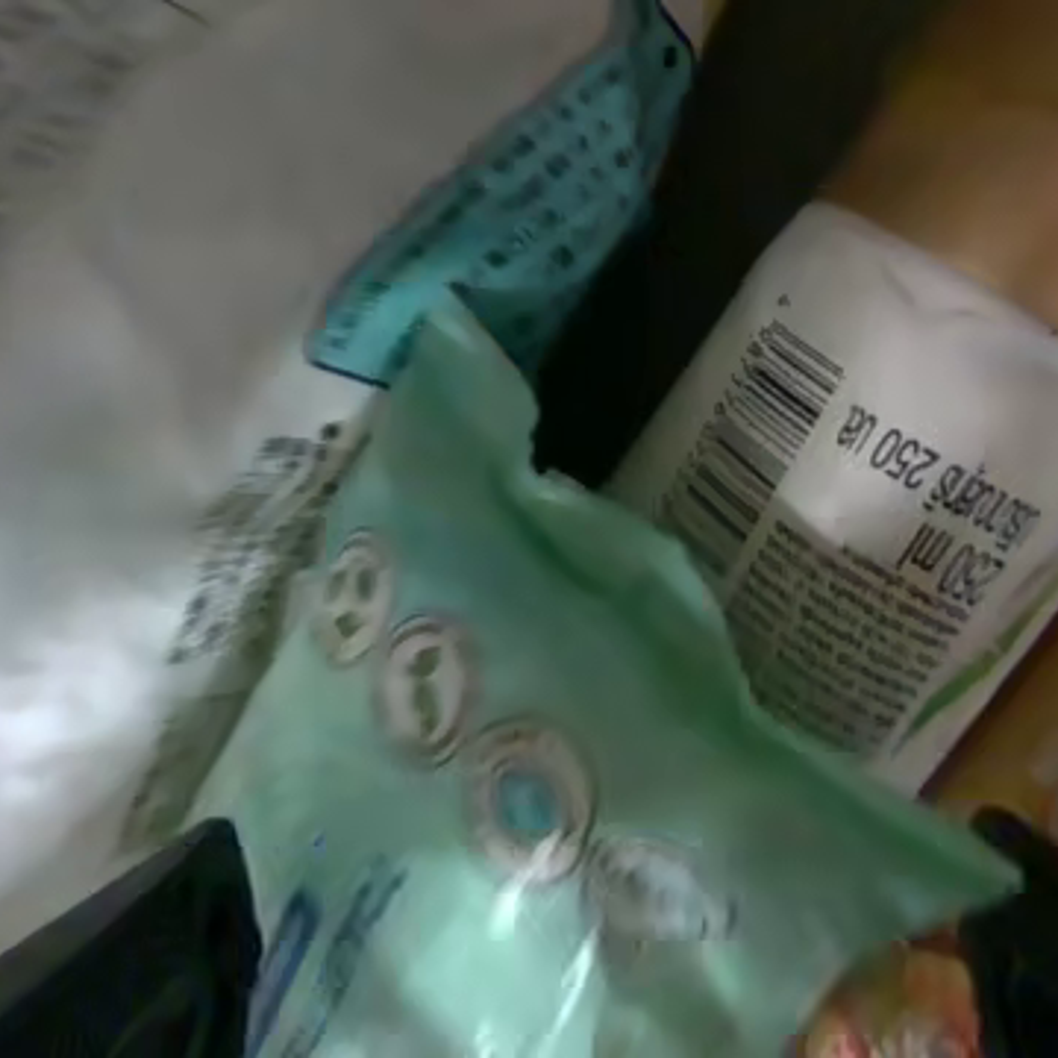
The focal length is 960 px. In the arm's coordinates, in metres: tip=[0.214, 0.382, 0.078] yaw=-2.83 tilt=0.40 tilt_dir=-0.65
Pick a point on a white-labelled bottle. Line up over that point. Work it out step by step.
White-labelled bottle: at (915, 483)
Where the gripper would land: (603, 869)
Gap right in the picture ≈ 0.028 m
Gap up in the picture ≈ 0.038 m
Picture right, in the arm's axes = (cos(yaw), sin(yaw)) = (cos(-2.83), sin(-2.83)) = (-0.952, -0.307)
Picture up, in the arm's axes = (-sin(yaw), cos(yaw)) = (0.307, -0.952)
Move = gap right × picture right + gap up × picture up = 0.028 × (-0.952, -0.307) + 0.038 × (0.307, -0.952) = (-0.015, -0.045) m
Goal = tip + move = (0.214, 0.382) + (-0.015, -0.045) = (0.199, 0.337) m
Length of the move = √((-0.015)² + (-0.045)²) = 0.047 m
Lined up before moving (within 0.02 m)? 0.047 ≥ 0.02, so no
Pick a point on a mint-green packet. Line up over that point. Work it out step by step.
Mint-green packet: at (553, 780)
Where the gripper would land: (603, 869)
Gap right in the picture ≈ -0.004 m
Gap up in the picture ≈ 0.011 m
Picture right, in the arm's axes = (cos(yaw), sin(yaw)) = (cos(-2.83), sin(-2.83)) = (-0.952, -0.307)
Picture up, in the arm's axes = (-sin(yaw), cos(yaw)) = (0.307, -0.952)
Move = gap right × picture right + gap up × picture up = -0.004 × (-0.952, -0.307) + 0.011 × (0.307, -0.952) = (0.007, -0.009) m
Goal = tip + move = (0.214, 0.382) + (0.007, -0.009) = (0.221, 0.373) m
Length of the move = √(0.007² + (-0.009)²) = 0.011 m
Lined up before moving (within 0.02 m)? 0.011 < 0.02, so yes
